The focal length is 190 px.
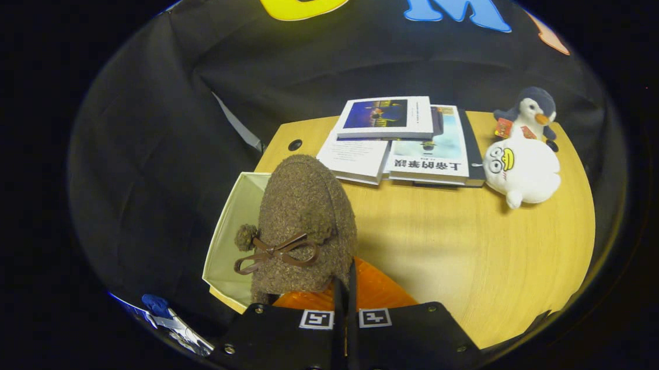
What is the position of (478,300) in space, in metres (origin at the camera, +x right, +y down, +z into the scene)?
(0.265, 0.249, 0.202)

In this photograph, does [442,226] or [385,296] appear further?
[442,226]

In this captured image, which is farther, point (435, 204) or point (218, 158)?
point (218, 158)

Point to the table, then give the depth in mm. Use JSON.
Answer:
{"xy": [463, 247], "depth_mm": 280}

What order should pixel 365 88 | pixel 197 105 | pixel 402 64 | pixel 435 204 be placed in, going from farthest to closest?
pixel 197 105
pixel 365 88
pixel 402 64
pixel 435 204

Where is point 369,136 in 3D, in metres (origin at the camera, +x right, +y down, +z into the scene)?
(0.092, -0.130, 0.426)

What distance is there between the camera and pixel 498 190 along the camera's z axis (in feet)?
0.88

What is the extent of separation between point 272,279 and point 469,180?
38.8 cm

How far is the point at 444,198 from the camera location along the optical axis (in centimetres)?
35.1

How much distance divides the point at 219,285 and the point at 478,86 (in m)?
0.88

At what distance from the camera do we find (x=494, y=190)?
302mm

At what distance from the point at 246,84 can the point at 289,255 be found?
82.2 cm

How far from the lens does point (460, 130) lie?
0.34 m

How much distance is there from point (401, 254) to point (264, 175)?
0.31 meters

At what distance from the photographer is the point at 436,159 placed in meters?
0.33

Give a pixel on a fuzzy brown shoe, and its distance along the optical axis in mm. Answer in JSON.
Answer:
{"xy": [306, 224], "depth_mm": 118}

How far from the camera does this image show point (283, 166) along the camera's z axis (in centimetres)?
15.3

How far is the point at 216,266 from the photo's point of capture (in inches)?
12.06

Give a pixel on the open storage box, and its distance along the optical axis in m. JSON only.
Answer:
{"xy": [225, 241], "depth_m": 0.331}

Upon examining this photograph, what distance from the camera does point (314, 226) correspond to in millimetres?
117
